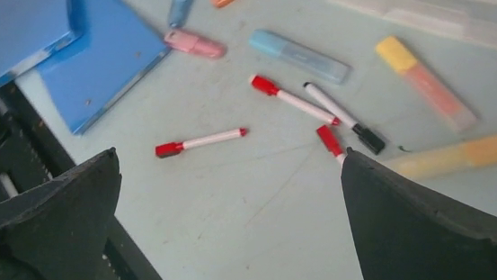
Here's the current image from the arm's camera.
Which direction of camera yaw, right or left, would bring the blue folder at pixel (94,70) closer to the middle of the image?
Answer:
Left
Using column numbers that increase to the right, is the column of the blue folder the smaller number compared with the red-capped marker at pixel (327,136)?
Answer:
Yes
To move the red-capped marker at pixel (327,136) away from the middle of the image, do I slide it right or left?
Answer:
Right
